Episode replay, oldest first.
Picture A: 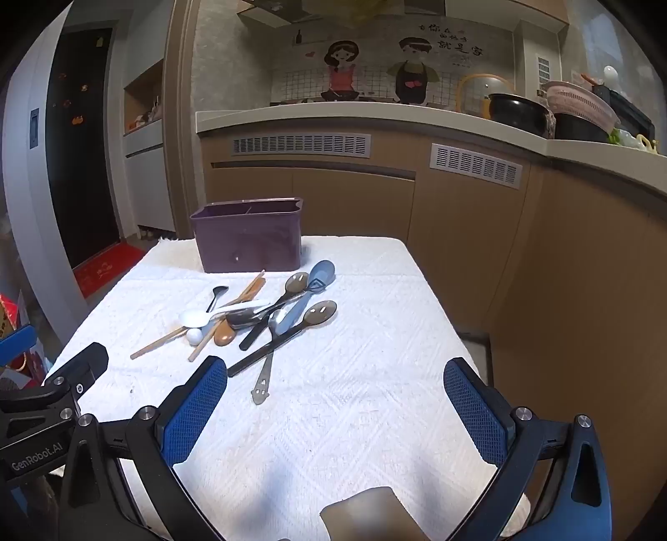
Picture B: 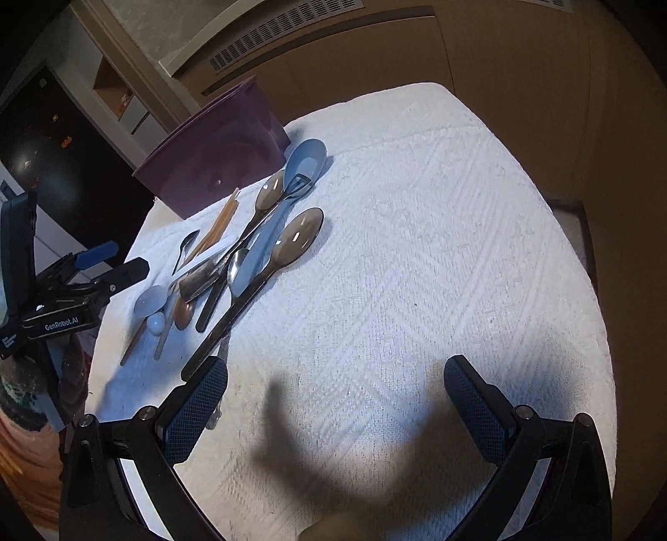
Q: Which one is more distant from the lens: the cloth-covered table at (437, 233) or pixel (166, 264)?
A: Pixel (166, 264).
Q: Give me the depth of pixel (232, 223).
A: Roughly 246 millimetres.
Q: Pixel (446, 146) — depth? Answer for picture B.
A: Roughly 181 millimetres.
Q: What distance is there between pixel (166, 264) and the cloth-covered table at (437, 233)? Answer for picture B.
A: Roughly 299 millimetres.
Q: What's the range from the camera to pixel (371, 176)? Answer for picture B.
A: Roughly 196 millimetres.
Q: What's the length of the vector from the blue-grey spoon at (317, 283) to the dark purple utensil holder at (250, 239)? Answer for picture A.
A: Roughly 130 millimetres.
